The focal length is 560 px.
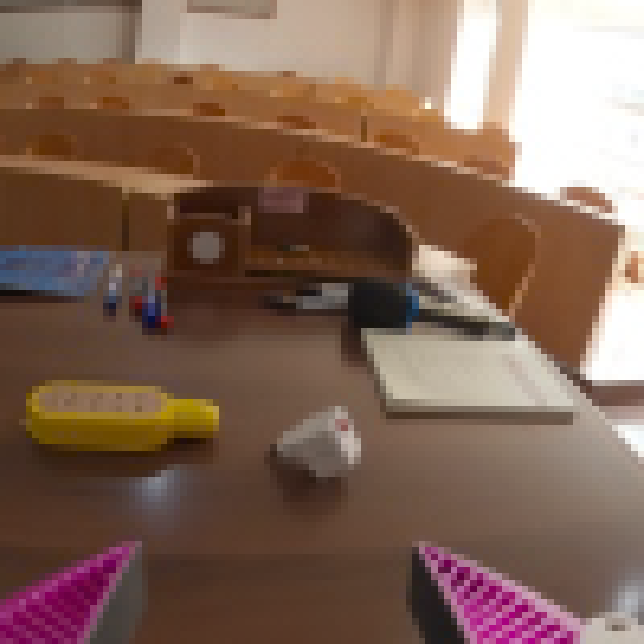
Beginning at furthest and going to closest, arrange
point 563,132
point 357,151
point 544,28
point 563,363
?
1. point 563,132
2. point 544,28
3. point 357,151
4. point 563,363

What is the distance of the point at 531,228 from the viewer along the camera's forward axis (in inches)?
87.64

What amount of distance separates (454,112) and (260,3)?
2791 mm

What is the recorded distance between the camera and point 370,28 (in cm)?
670.9

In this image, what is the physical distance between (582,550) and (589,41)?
607.5 centimetres

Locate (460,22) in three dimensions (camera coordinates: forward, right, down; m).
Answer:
(5.908, 1.698, -3.568)

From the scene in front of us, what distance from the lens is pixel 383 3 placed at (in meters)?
6.581

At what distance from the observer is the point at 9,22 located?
224.24 inches

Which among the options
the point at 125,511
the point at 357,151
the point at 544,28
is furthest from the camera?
the point at 544,28

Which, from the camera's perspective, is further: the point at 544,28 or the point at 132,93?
the point at 544,28

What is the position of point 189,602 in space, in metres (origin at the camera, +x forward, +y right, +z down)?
(0.350, -0.090, 0.195)

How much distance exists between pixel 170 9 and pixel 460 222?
207.49 inches

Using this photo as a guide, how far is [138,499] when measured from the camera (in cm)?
43.3

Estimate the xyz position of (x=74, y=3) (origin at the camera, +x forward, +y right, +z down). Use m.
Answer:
(5.827, -3.071, -4.112)

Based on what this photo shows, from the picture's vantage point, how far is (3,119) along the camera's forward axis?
10.458 ft

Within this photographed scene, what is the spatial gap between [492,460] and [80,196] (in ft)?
6.815

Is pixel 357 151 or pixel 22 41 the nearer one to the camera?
pixel 357 151

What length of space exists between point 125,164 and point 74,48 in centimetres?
423.3

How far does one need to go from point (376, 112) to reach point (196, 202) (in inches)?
130.14

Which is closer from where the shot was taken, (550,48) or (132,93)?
(132,93)

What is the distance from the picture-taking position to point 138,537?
0.395 meters

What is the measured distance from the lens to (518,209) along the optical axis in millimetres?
2703

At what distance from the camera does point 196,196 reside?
0.908 metres
